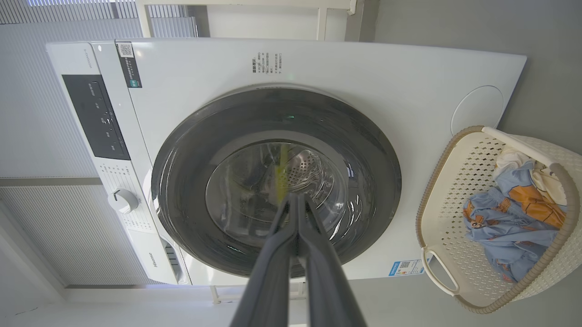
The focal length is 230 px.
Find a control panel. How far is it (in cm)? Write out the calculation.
Pixel: (96, 118)
Endpoints: (81, 74), (110, 158)
Span in the image = √((110 − 81)² + (158 − 74)²) = 89 px
Actual span ≈ 14.7 cm
Depth = focal length × actual span ÷ span in the image = 230 × 14.7 ÷ 89 = 38.0 cm
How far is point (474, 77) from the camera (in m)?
0.378
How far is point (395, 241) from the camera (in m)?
0.558
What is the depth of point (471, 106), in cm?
40.2
